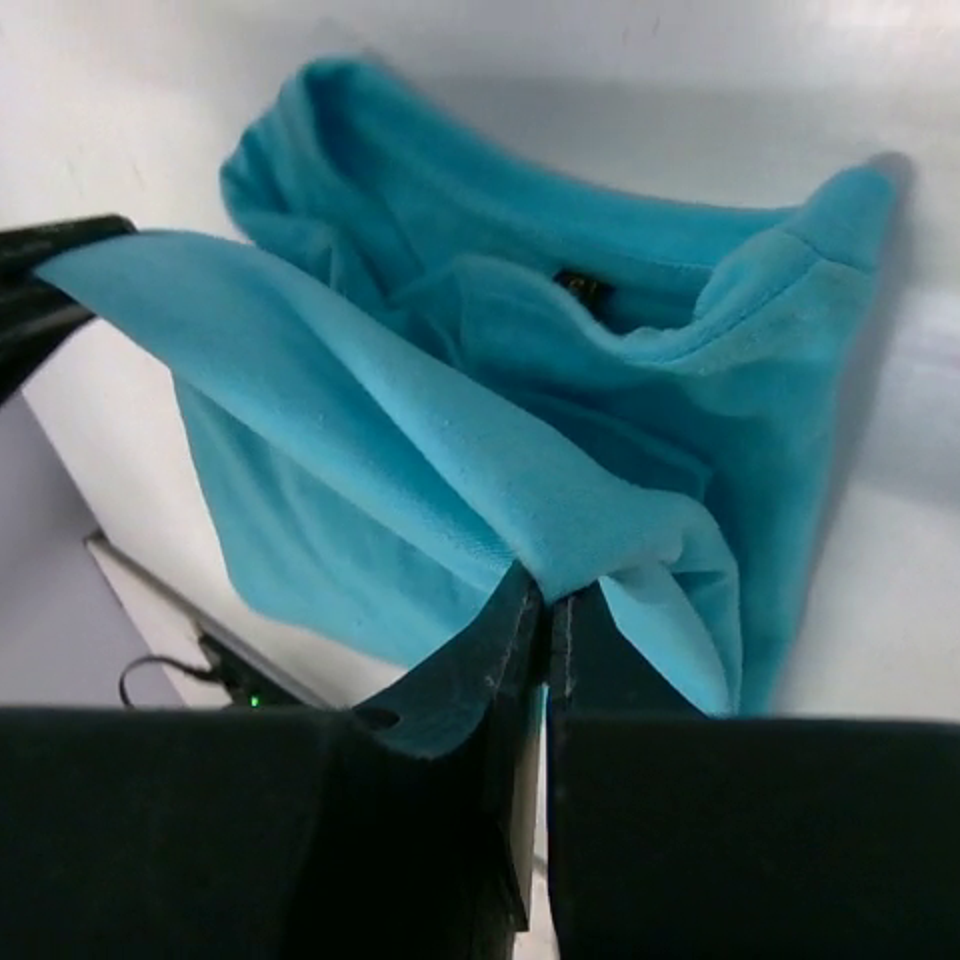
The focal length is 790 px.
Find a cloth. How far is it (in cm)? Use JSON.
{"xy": [415, 419], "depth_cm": 16.0}
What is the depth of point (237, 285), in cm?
18.9
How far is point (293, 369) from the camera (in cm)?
17.6
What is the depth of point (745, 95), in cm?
15.3
